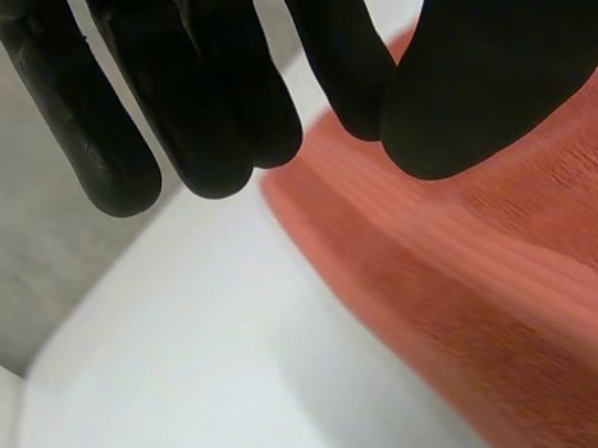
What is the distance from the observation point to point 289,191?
0.38 metres

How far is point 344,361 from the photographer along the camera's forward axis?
256 mm

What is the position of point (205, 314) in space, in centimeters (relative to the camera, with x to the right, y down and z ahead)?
(-5.8, 5.6, 37.3)

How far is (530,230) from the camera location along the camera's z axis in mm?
233

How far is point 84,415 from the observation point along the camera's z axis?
0.41 m

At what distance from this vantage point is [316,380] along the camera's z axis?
261 millimetres

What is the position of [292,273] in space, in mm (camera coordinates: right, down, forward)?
(-4, 27, 328)

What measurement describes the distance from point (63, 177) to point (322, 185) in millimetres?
395

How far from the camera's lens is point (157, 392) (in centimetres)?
35.5

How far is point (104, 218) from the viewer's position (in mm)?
675

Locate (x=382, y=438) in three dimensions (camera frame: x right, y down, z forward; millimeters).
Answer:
(30, 77, 219)

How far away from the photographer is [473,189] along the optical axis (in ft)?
0.88

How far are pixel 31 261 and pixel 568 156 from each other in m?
0.58

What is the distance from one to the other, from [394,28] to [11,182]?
1.390ft

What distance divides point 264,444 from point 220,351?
82mm

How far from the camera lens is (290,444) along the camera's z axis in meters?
0.25
